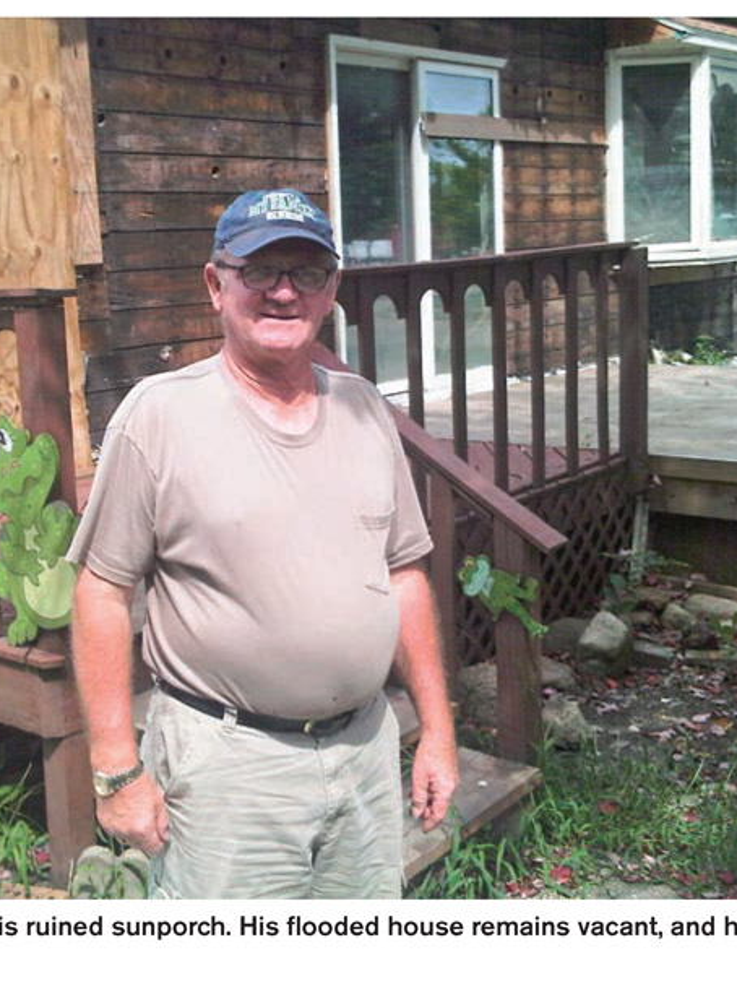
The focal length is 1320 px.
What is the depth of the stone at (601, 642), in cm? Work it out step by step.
Endpoints: (604, 610), (605, 673)
Actual size ≈ 22.3 cm
Apparent size = √((605 − 604)² + (673 − 610)²) = 63 px
Distance from the camera = focal length × actual size ÷ apparent size = 1320 × 22.3 ÷ 63 = 467.2 cm
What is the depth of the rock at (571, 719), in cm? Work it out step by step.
Endpoints: (567, 697), (567, 749)
Actual size ≈ 15.2 cm
Apparent size = 749 − 697 = 52 px
Distance from the camera = focal length × actual size ÷ apparent size = 1320 × 15.2 ÷ 52 = 385.8 cm
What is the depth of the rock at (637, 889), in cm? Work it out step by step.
Endpoints: (583, 892), (679, 892)
Actual size ≈ 22.6 cm
Apparent size = 679 − 583 = 96 px
Distance from the camera = focal length × actual size ÷ apparent size = 1320 × 22.6 ÷ 96 = 310.8 cm
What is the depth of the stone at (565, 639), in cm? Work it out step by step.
Endpoints: (543, 651), (588, 620)
Actual size ≈ 20.0 cm
Apparent size = √((588 − 543)² + (651 − 620)²) = 55 px
Distance from the camera = focal length × actual size ÷ apparent size = 1320 × 20.0 ÷ 55 = 480.0 cm
